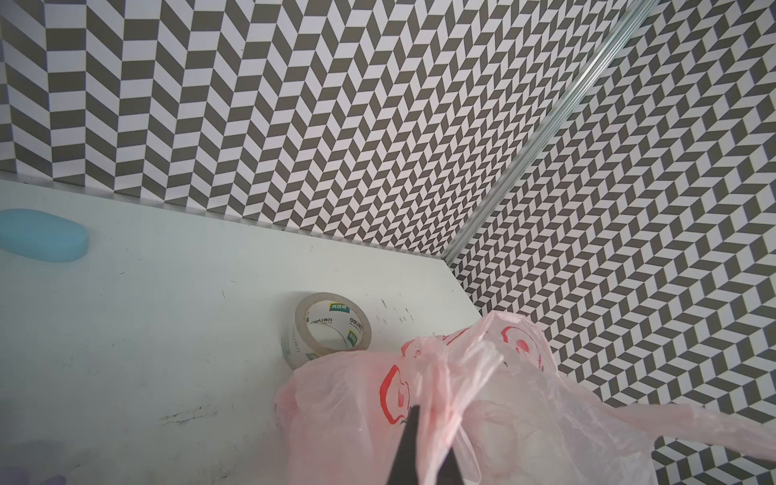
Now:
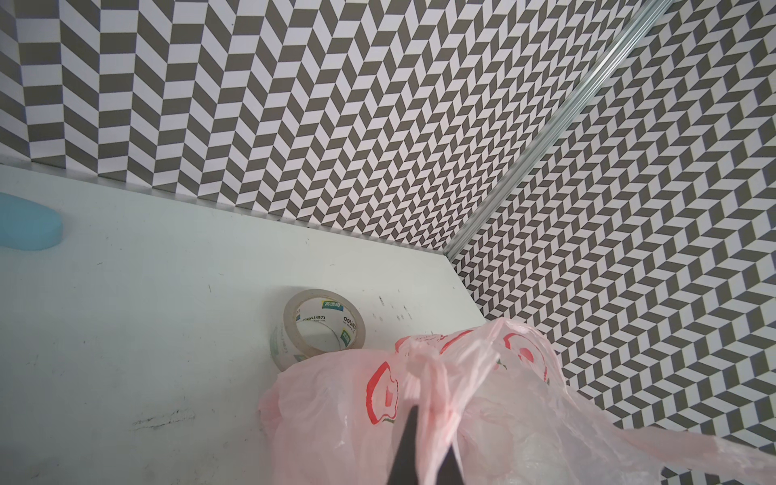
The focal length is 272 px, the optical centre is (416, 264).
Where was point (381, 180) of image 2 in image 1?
[380, 188]
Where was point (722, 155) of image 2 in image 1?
[699, 155]
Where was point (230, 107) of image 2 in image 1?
[239, 125]
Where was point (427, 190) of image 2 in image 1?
[424, 197]
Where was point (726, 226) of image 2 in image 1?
[707, 221]
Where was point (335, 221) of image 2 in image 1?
[336, 229]
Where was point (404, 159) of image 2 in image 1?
[401, 168]
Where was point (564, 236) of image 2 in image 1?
[556, 236]
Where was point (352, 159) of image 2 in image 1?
[352, 170]
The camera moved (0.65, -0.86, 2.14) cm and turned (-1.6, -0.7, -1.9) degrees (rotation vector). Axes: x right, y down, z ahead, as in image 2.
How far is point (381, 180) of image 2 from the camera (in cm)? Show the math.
Same point in image 1: (380, 188)
Lens distortion: small
With the camera's turn undone = (380, 188) rotated by (1.6, 0.7, 1.9) degrees = (386, 179)
Shift in x = 386 - 381 = 5 px, too small to triangulate
Estimated depth ≈ 54.3 cm
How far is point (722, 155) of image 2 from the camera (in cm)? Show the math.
Same point in image 1: (699, 155)
Lens distortion: small
With the camera's turn undone = (699, 155) rotated by (1.6, 0.7, 1.9) degrees = (713, 154)
Shift in x = 713 - 722 = -9 px, too small to triangulate
Estimated depth ≈ 46.5 cm
